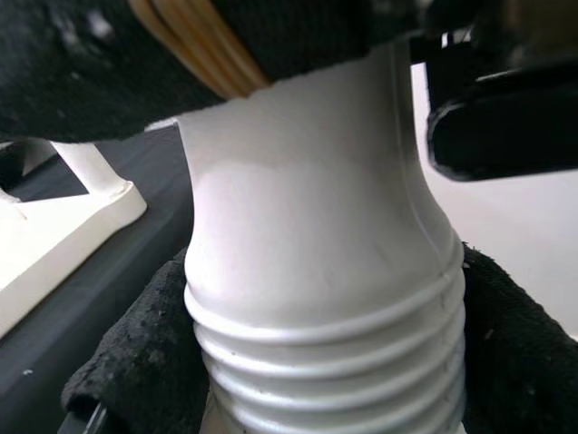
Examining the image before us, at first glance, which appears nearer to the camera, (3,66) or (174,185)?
(3,66)

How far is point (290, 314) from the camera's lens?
0.184 feet

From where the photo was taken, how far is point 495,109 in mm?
55

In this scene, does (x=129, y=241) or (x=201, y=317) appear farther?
(x=129, y=241)

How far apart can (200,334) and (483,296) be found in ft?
0.168

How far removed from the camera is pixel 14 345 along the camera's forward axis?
0.285m

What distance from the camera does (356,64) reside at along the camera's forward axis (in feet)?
0.171

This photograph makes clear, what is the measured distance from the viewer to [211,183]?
6.0cm

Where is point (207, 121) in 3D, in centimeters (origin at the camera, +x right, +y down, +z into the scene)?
(-1.3, -1.5, 5.7)

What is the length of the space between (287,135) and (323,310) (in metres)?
0.026

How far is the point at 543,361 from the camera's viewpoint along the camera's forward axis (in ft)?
0.180

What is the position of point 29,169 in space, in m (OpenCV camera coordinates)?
(-0.572, -0.105, 0.813)

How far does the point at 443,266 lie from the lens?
6.0cm

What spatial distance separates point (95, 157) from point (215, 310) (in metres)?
0.335

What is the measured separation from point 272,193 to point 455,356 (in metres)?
0.041

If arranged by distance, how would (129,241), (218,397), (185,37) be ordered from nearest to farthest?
(185,37) < (218,397) < (129,241)

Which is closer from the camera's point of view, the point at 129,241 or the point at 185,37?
the point at 185,37

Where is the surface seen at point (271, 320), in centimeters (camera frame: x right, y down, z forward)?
(-0.3, 1.6, 5.7)

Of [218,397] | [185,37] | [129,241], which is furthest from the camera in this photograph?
[129,241]

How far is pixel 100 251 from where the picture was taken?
355 millimetres

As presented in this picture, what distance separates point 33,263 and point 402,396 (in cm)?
35.3

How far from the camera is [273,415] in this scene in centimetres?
5.9

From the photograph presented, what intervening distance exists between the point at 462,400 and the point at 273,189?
1.98 inches
